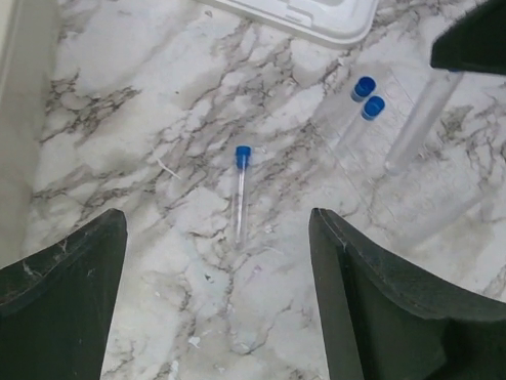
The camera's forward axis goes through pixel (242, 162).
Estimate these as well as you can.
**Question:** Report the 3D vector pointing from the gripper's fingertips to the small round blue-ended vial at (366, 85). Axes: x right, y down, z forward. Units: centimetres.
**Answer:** [9.4, -7.3, 16.0]

